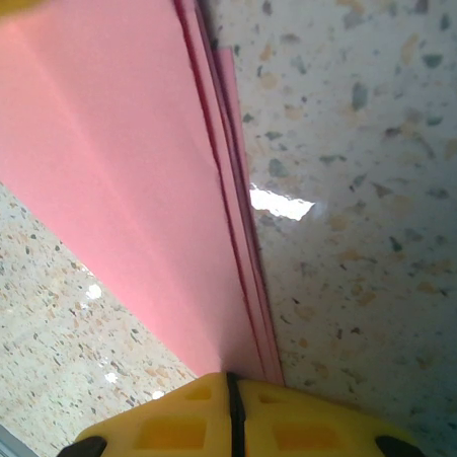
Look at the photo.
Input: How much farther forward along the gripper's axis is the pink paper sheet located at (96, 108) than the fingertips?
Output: About 0.4 inches.
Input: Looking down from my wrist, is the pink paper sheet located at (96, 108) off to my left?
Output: yes
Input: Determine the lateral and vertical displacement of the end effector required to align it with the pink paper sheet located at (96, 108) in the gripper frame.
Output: 1.1 inches to the left, 2.5 inches up.
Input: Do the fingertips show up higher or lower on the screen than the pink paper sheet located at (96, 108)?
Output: Lower.
